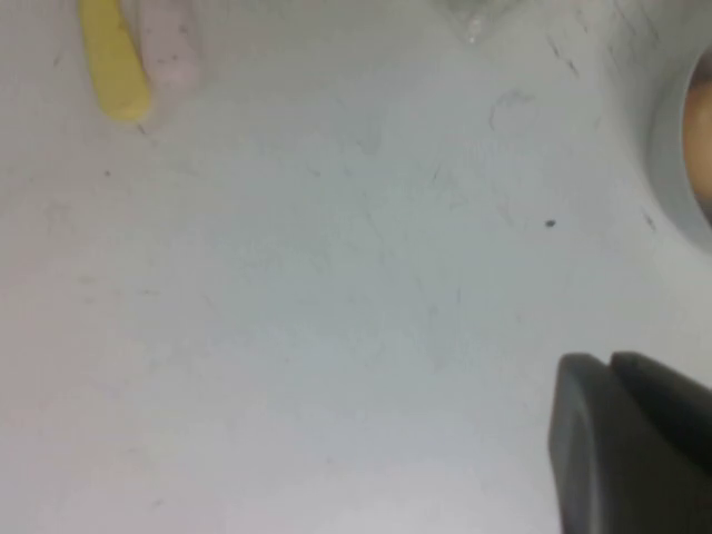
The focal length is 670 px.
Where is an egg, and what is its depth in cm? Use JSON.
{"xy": [698, 106], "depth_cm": 28.4}
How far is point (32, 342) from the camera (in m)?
0.304
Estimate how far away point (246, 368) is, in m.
0.310
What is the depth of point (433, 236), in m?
0.318
